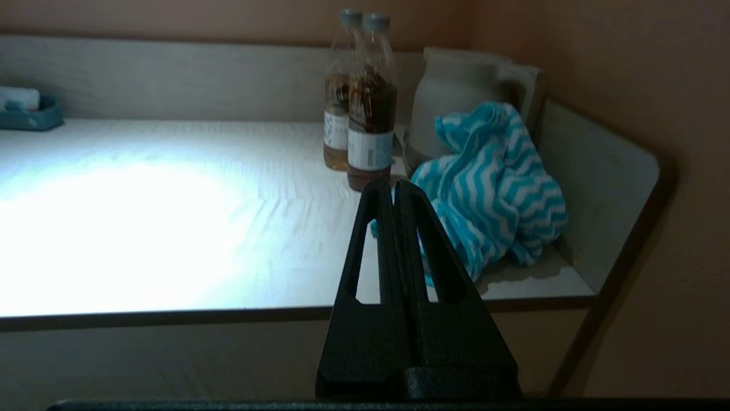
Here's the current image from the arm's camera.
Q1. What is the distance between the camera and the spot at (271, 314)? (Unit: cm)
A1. That's 35.2 cm.

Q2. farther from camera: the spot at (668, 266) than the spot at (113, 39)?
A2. nope

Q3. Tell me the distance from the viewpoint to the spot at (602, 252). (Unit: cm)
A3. It's 37.8 cm away.

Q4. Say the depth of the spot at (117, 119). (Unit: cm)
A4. Its depth is about 75.4 cm.

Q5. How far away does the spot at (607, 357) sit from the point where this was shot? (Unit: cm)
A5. About 40.2 cm from the camera.

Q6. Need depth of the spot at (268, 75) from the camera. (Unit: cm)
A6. It's roughly 73.7 cm from the lens.

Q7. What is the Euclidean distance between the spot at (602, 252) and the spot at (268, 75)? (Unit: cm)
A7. approx 65.0 cm

